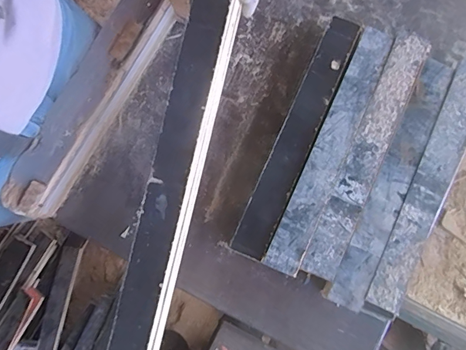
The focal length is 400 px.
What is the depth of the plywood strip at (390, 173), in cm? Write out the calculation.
Edges: (442, 63), (342, 305)
Actual size ≈ 36.4 cm
Apparent size = √((442 − 342)² + (305 − 63)²) = 262 px
Depth = focal length × actual size ÷ apparent size = 400 × 36.4 ÷ 262 = 55.6 cm
